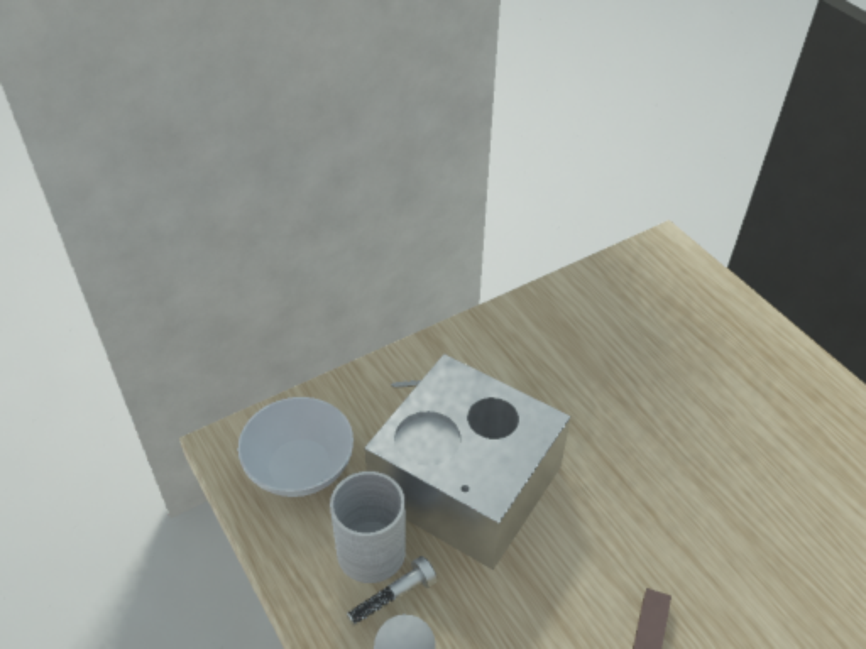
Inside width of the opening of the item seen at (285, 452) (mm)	88
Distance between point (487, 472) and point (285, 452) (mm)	188
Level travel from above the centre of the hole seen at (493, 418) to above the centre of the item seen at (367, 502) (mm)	121
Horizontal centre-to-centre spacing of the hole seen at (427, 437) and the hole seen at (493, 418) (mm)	54
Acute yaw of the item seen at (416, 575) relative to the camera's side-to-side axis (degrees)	35
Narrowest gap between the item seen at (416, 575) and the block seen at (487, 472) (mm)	27
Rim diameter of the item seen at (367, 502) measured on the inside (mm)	49
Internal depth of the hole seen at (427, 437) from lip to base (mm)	7
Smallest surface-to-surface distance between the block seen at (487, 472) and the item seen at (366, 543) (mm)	11
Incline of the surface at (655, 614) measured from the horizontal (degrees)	0
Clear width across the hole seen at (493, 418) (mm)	40
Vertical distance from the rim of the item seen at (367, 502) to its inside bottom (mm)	68
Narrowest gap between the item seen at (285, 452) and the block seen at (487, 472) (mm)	20
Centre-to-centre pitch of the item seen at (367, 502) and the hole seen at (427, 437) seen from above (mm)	72
